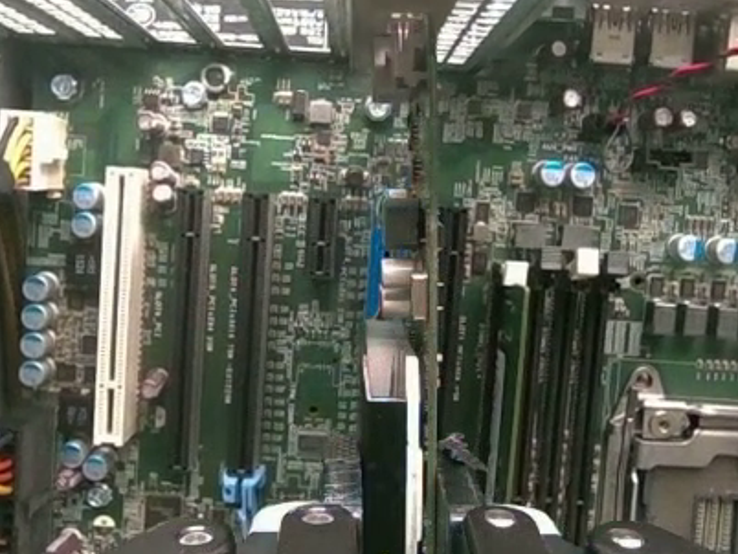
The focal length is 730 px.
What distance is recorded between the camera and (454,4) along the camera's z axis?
146mm

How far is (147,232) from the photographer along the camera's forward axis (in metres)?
0.230

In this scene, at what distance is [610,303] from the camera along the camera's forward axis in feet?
0.772

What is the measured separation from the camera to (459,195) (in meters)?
0.232

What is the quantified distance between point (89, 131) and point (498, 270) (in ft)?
0.452

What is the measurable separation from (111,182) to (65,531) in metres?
0.116

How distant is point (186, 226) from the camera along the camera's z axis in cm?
22.4

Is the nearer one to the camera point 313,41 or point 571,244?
point 313,41

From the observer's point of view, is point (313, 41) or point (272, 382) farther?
point (272, 382)

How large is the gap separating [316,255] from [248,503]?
0.261 ft

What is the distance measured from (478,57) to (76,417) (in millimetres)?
168

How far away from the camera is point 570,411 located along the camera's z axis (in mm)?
237

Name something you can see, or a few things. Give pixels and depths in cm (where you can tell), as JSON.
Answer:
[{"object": "gpu", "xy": [388, 487]}, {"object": "motherboard", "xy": [272, 336], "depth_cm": 23.5}]

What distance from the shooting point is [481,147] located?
23.0cm

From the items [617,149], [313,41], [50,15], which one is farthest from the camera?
[617,149]

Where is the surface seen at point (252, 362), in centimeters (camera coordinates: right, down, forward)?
(-3.7, 2.7, 22.9)

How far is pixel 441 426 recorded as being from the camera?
0.236 m

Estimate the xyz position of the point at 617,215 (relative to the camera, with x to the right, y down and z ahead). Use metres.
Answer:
(0.080, -0.020, 0.233)
